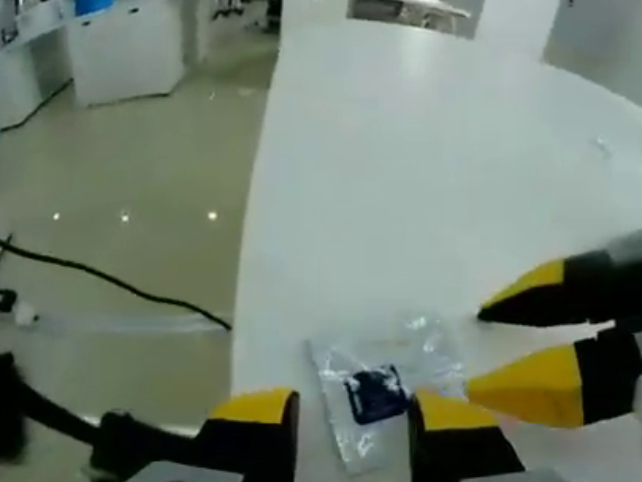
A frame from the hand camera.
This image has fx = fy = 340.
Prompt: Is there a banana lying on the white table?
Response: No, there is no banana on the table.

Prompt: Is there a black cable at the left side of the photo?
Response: Yes, a black cable runs across the left side.

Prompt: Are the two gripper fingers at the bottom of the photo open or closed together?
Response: They are open, with a gap between them.

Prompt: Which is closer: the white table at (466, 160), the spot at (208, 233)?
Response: the white table at (466, 160)

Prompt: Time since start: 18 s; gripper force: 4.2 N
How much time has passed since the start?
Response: 18 s

